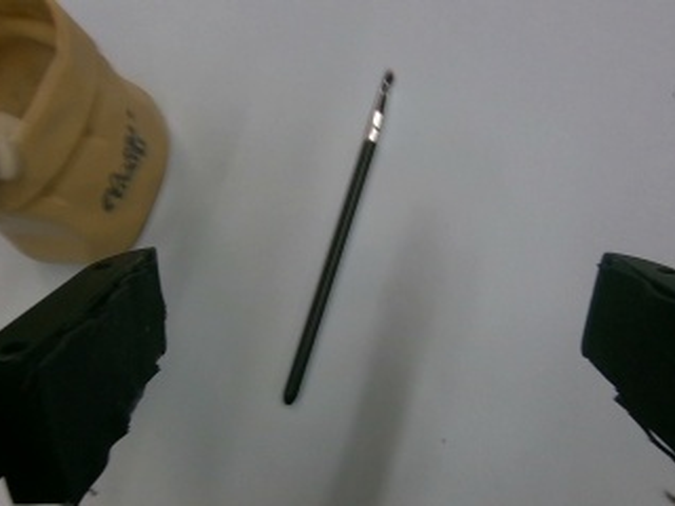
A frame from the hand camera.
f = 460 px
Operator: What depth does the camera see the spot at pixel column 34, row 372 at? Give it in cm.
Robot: roughly 5.8 centimetres
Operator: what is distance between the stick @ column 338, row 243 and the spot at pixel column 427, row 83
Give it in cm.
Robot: roughly 8.4 centimetres
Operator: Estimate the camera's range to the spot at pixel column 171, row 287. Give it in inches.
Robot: roughly 7.8 inches
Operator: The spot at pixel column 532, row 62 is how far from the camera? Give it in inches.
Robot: roughly 8.0 inches
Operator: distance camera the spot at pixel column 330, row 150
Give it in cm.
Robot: roughly 20.5 centimetres
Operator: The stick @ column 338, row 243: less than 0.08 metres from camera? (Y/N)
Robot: N
